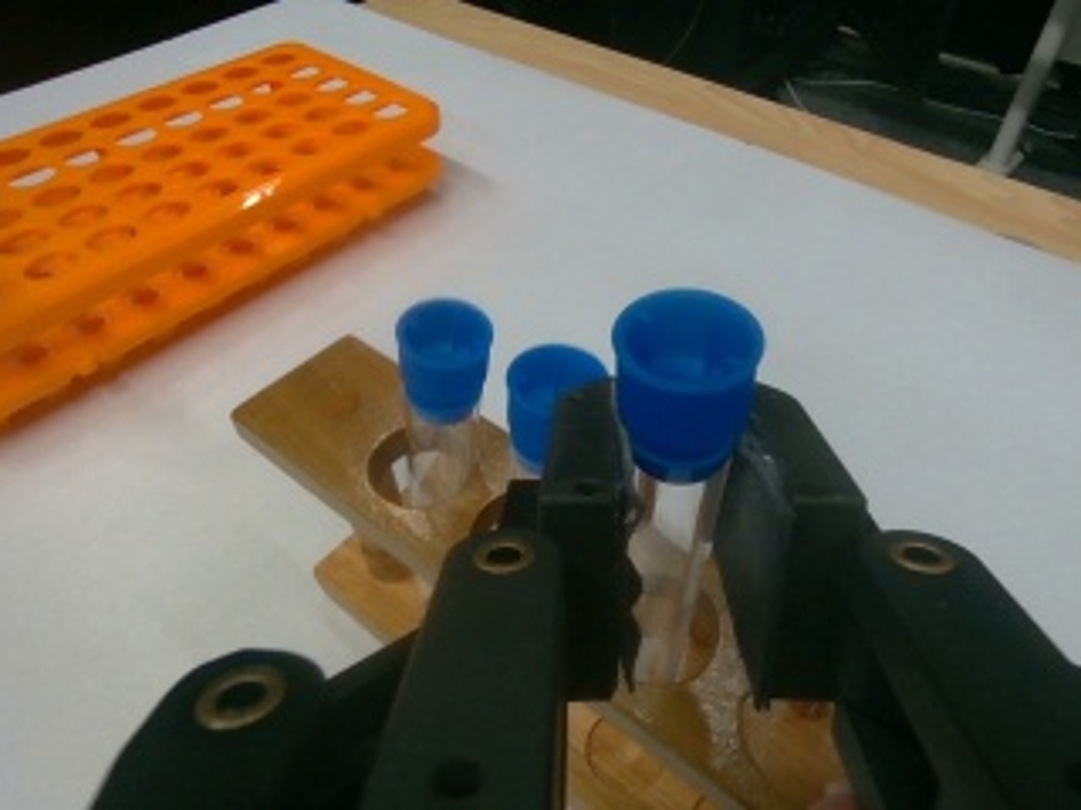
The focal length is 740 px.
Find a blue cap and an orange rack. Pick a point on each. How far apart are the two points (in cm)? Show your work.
Blue cap: at (690, 342), depth ≈ 8.0 cm
Orange rack: at (82, 231), depth ≈ 27.7 cm
Offset in the image plane ≈ 21.3 cm
Depth offset = 27.7 − 8.0 = 19.7 cm
Total distance = √(offset in the image plane² + depth offset²) = √(21.3² + 19.7²) = 29.0 cm
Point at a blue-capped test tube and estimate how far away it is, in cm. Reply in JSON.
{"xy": [440, 329], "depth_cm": 12.9}
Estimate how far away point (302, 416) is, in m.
0.165
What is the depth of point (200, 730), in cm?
5.4
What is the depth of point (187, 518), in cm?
24.8
